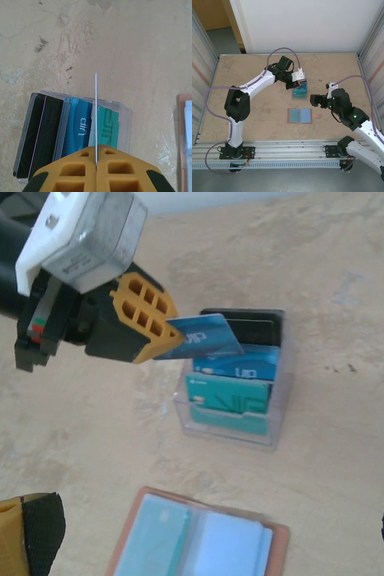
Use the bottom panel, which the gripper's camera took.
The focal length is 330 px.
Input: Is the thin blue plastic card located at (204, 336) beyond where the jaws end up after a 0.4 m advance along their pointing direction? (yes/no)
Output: no
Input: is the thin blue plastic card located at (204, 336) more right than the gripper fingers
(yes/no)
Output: no
